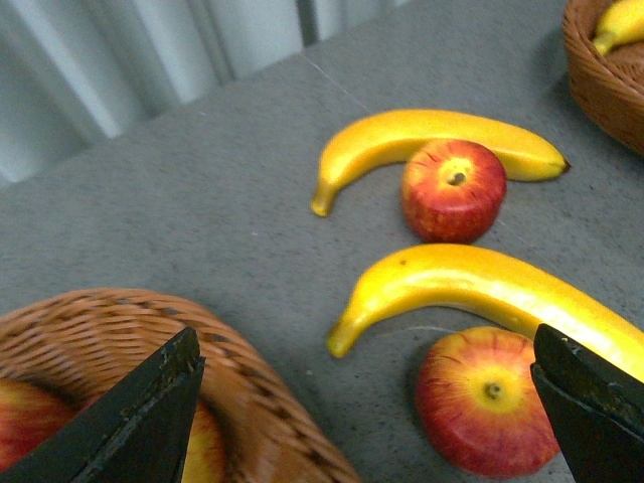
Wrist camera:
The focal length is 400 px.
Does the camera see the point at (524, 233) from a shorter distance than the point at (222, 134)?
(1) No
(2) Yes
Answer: 2
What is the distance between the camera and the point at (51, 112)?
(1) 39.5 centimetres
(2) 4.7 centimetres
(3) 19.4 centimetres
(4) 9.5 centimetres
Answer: 1
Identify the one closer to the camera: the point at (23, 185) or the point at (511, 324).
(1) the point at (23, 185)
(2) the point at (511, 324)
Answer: 2
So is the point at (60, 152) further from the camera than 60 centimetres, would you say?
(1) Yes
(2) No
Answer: 2
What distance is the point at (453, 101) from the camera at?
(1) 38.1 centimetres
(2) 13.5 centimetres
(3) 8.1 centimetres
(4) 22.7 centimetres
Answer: 1
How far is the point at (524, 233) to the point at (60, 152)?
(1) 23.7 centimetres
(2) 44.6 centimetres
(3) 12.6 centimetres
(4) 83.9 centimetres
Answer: 2
